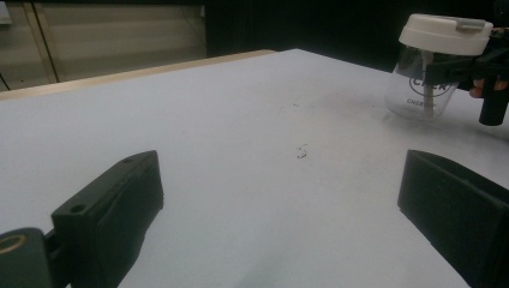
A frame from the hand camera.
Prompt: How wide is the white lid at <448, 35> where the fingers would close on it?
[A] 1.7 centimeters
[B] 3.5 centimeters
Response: B

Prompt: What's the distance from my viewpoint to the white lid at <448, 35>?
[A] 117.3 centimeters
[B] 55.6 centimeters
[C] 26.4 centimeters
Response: C

